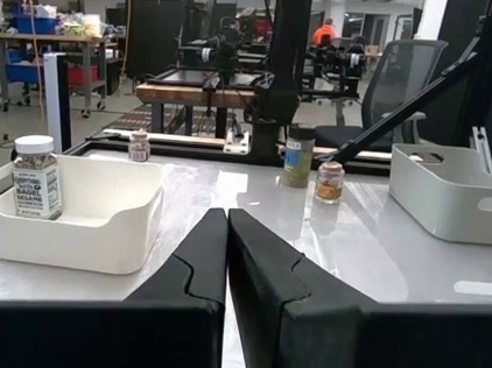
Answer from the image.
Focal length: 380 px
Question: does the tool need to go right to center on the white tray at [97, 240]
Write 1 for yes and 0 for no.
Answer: 0

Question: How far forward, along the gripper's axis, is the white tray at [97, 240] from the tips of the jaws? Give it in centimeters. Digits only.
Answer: 22.2

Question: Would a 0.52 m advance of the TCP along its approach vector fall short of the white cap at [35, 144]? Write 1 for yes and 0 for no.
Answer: 0

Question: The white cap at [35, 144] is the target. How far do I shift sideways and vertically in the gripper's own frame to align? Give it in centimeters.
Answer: left 17.7 and down 6.2

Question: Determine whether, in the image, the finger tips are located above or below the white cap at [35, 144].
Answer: below

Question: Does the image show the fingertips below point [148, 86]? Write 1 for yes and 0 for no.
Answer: 1

